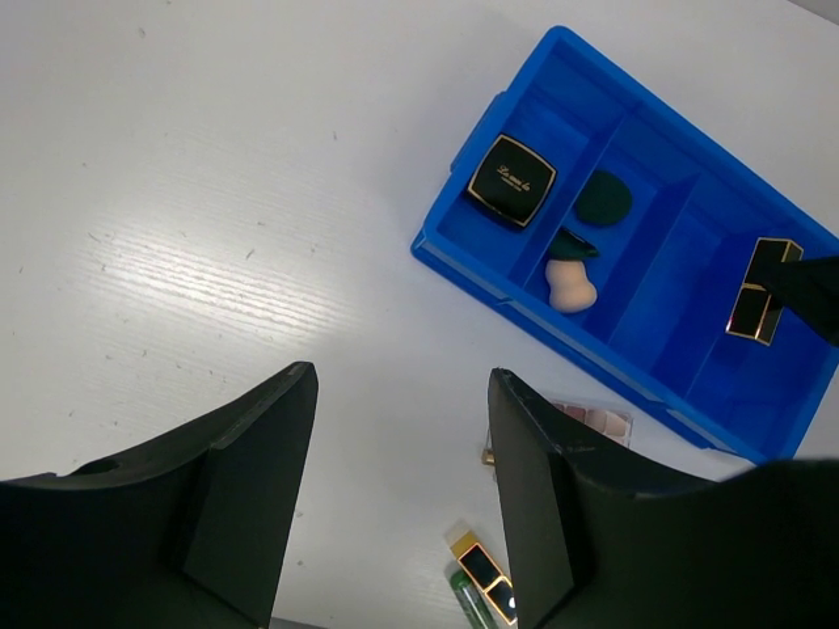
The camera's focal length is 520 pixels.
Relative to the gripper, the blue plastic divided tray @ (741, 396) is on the right.
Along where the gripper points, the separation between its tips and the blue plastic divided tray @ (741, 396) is 16.5 cm.
